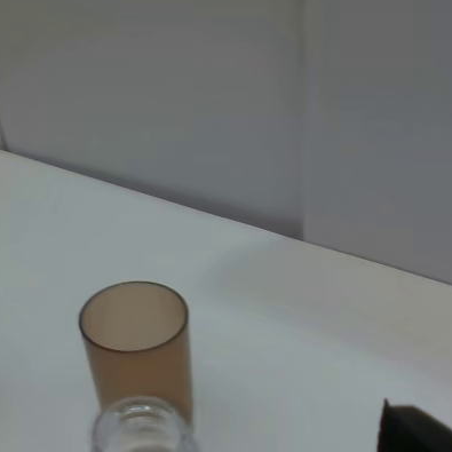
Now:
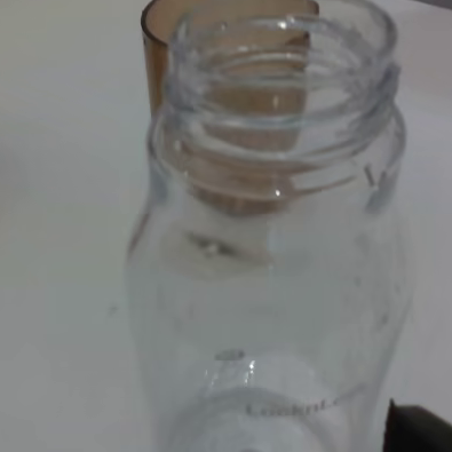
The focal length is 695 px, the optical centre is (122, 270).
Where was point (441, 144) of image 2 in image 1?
[250, 350]
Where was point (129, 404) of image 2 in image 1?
out of view
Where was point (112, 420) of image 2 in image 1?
out of view
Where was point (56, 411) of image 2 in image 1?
out of view
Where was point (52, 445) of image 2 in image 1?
out of view
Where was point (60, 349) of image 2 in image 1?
out of view
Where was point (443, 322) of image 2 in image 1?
out of view
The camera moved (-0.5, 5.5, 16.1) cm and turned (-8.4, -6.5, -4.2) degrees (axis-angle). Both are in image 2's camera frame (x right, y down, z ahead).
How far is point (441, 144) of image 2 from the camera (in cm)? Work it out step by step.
In image 1: (250, 350)
Lens distortion: too large to triangulate
Depth by eye: about 34.5 cm
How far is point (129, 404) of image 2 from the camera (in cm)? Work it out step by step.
In image 1: out of view, so can't triangulate
Depth by eye: about 25.2 cm
